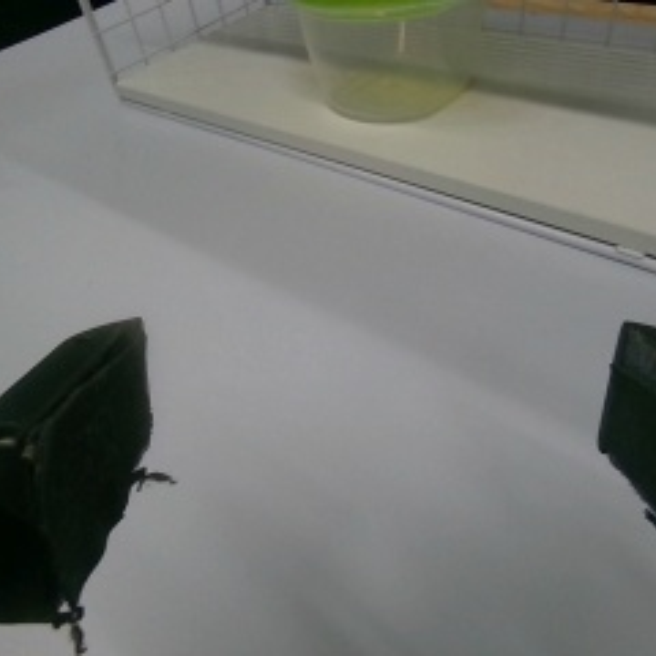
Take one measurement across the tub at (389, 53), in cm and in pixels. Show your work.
True span ~ 8.2 cm
Edges: (310, 61), (474, 61)
Span in the image = 474 - 310 = 164 px
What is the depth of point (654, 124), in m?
0.267
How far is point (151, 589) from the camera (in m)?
0.163
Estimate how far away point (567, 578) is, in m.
0.150
